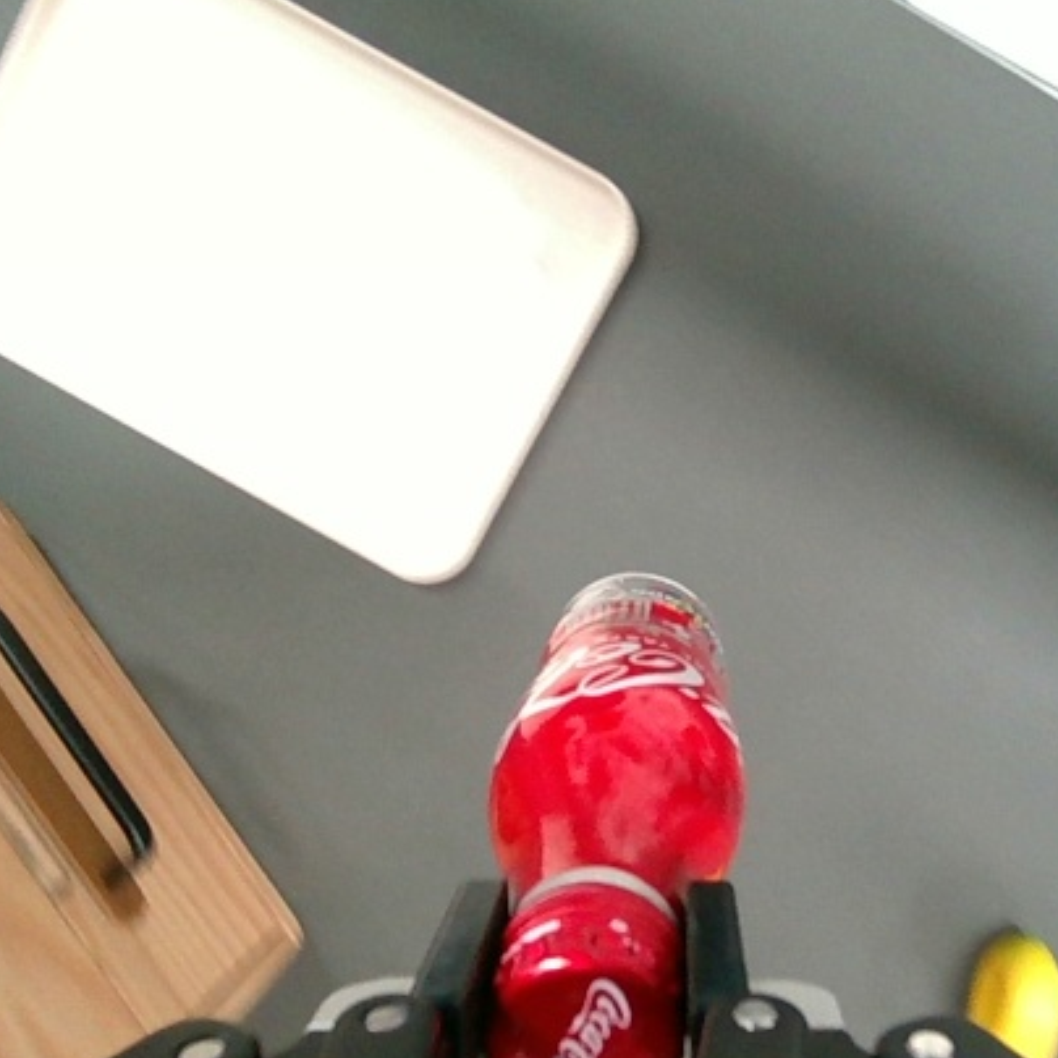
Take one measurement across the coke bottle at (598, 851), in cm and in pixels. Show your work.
Physical span ≈ 4.0 cm
Edge pixels: (495, 851), (733, 853)
Span in the image = √((733 - 495)² + (853 - 851)²) = 238 px
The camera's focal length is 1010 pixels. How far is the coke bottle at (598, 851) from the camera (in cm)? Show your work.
Depth = focal length × physical span / span in the image = 1010 × 4.0 / 238 = 17.0 cm
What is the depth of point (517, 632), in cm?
63.0
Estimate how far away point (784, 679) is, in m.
0.629
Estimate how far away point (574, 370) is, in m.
0.612
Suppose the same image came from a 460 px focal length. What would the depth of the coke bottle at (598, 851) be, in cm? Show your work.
Depth = focal length × physical span / span in the image = 460 × 4.0 / 238 = 7.7 cm
